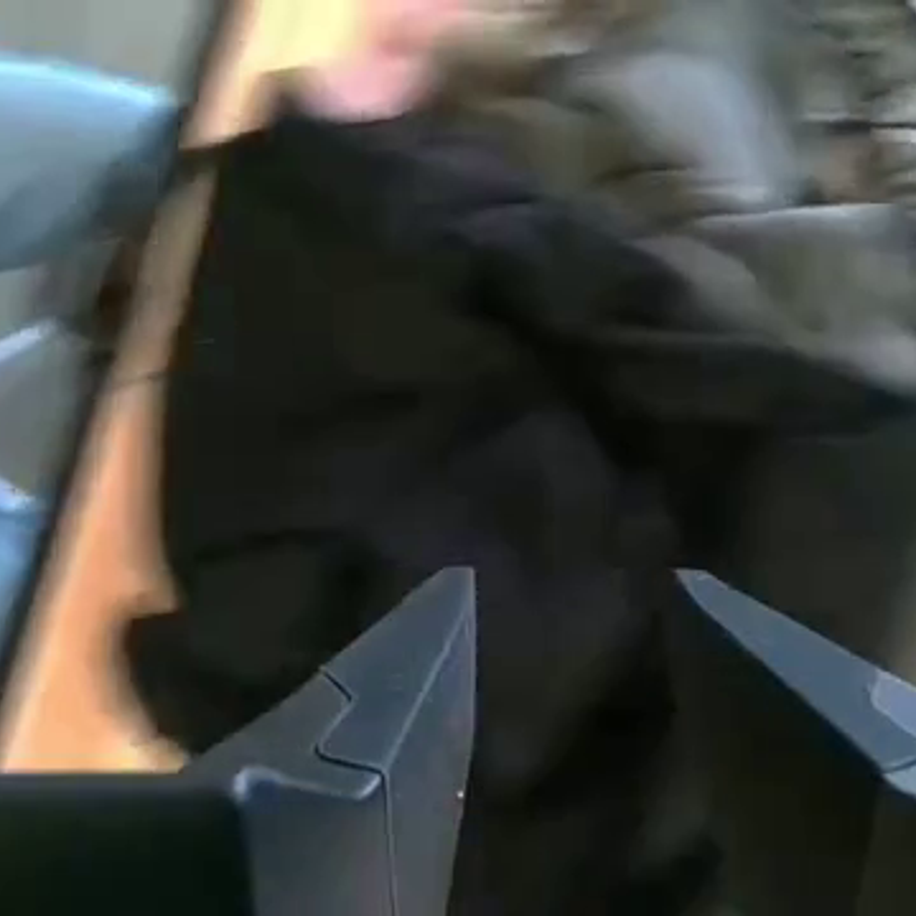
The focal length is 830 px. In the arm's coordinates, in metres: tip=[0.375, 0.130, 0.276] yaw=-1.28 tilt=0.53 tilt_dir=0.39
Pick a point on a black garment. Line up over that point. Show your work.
Black garment: pixel (459, 398)
Going straight down, the gripper lands at: (557, 601)
Gap right in the picture ~ -0.031 m
Gap up in the picture ~ 0.068 m
Picture right, in the arm's axes = (cos(yaw), sin(yaw)) = (cos(-1.28), sin(-1.28)) = (0.287, -0.958)
Picture up, in the arm's axes = (-sin(yaw), cos(yaw)) = (0.958, 0.287)
Move = gap right * picture right + gap up * picture up = -0.031 * (0.287, -0.958) + 0.068 * (0.958, 0.287) = (0.056, 0.049) m
Goal = tip + move = (0.375, 0.130) + (0.056, 0.049) = (0.431, 0.179) m
Distance to move = sqrt(0.056**2 + 0.049**2) = 0.074 m
Already lined up (within 0.02 m)? 0.074 >= 0.02, so no
